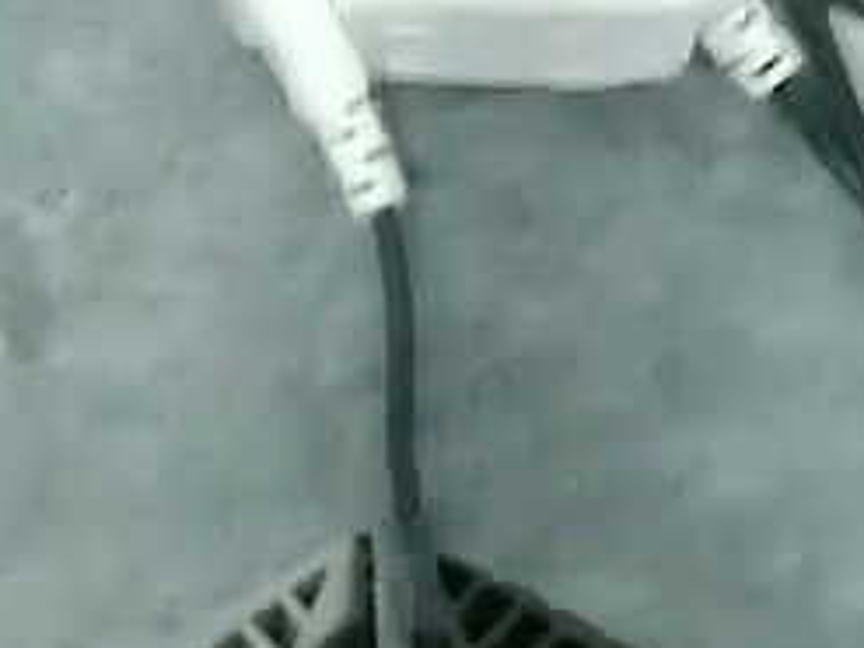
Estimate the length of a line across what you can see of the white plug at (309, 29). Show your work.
True size ≈ 1.0 cm
Endpoints: (256, 48), (342, 19)
Size in pixels = √((342 − 256)² + (48 − 19)²) = 91 px
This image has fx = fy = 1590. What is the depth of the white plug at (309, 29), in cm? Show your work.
Depth = focal length × true size / size in pixels = 1590 × 1.0 / 91 = 17.5 cm
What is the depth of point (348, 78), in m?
0.177
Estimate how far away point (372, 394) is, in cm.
18.3
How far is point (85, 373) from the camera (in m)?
0.176
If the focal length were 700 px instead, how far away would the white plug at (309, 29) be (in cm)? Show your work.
Depth = focal length × true size / size in pixels = 700 × 1.0 / 91 = 7.7 cm
